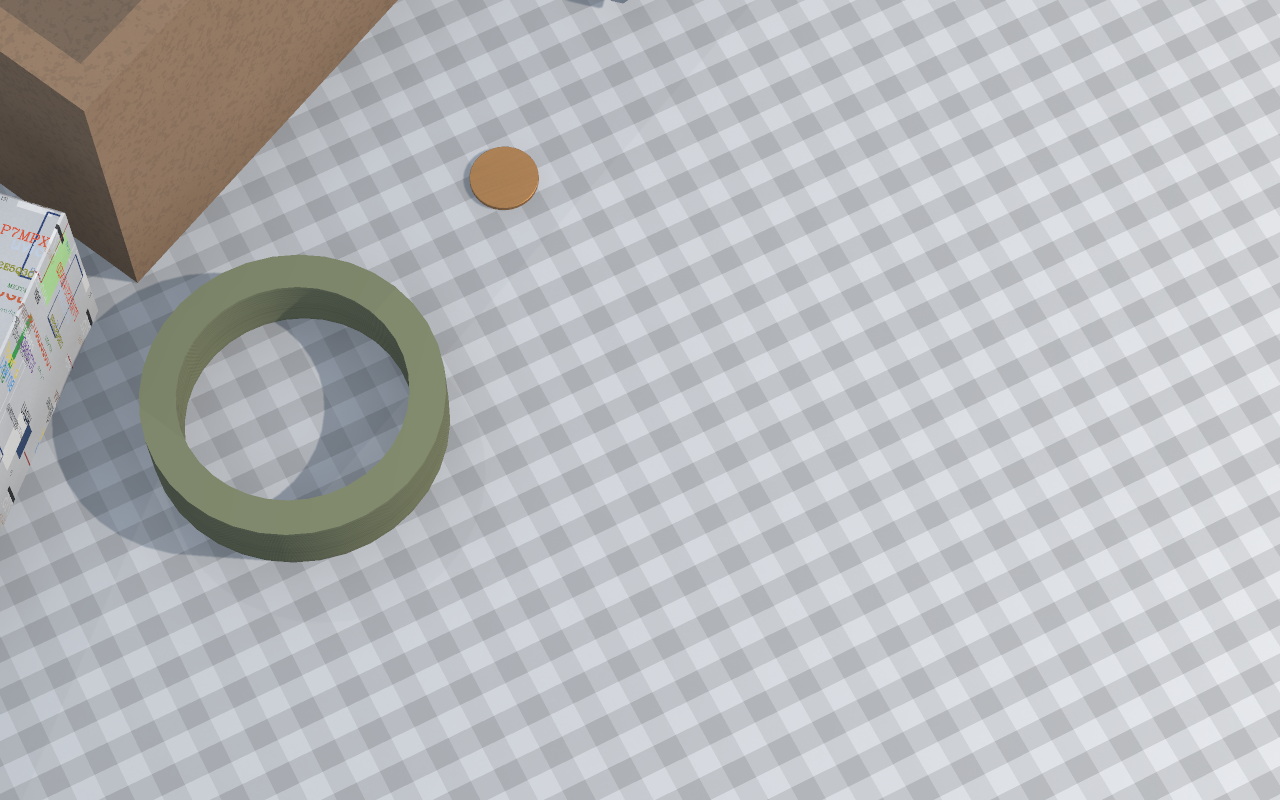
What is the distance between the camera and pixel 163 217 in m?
1.18

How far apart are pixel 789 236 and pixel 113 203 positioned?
22.8cm

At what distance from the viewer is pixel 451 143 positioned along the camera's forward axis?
121.8 cm

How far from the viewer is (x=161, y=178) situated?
1.16 meters

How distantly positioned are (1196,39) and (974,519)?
198 millimetres

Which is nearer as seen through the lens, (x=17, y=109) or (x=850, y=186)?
(x=17, y=109)

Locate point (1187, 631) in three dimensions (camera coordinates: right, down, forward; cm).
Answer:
(17.6, 7.4, 114.4)

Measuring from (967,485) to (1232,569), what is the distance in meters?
0.09

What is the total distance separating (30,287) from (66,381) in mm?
72

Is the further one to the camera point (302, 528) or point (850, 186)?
point (850, 186)

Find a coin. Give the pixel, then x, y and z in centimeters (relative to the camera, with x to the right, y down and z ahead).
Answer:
[504, 178], at (-4.6, -7.5, 121.0)

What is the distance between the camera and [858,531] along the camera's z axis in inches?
45.62

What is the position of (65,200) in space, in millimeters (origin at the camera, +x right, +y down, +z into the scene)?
(-190, -66, 1177)

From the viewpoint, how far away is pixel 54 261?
1.13 m

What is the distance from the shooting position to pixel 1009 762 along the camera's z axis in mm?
1126

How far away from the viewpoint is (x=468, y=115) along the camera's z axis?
122.3 centimetres

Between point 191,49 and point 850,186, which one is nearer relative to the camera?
point 191,49

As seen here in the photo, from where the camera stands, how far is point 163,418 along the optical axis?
3.775 ft
